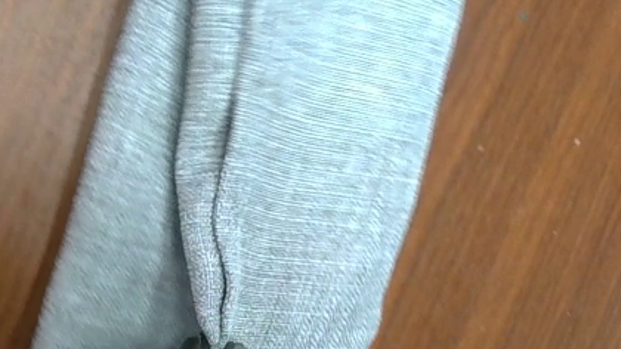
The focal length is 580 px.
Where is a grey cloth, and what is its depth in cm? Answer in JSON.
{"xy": [246, 201], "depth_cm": 14.6}
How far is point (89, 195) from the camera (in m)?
0.141
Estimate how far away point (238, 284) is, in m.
0.147
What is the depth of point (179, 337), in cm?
15.0
